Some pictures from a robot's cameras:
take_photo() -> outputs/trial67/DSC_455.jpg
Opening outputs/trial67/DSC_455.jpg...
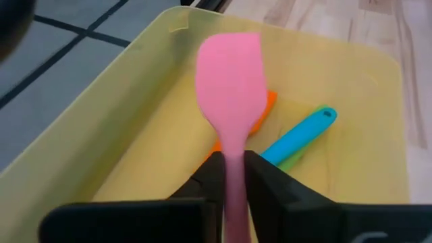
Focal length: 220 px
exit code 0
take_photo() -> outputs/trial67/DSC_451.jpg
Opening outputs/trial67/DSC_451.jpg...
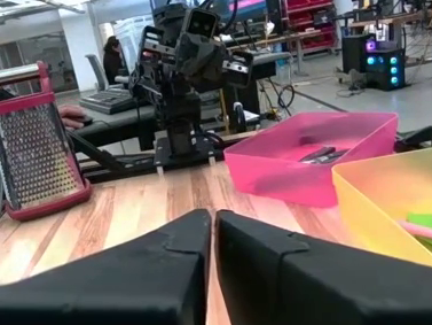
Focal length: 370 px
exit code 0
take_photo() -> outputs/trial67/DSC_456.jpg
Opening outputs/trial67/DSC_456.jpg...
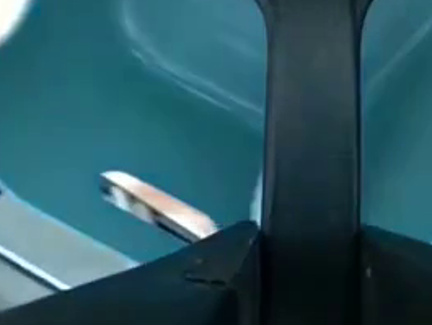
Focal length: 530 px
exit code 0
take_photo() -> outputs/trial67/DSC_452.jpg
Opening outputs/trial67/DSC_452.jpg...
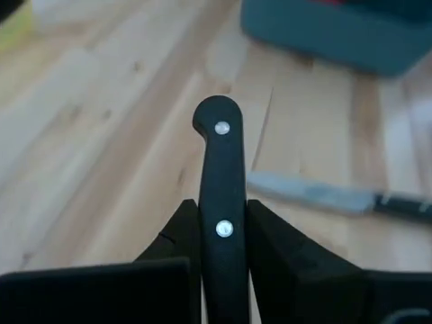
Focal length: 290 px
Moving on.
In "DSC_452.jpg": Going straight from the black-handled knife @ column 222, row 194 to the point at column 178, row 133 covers seventeen centimetres.
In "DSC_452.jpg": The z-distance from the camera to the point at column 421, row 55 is thirty-six centimetres.
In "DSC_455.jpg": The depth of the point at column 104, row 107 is sixteen centimetres.
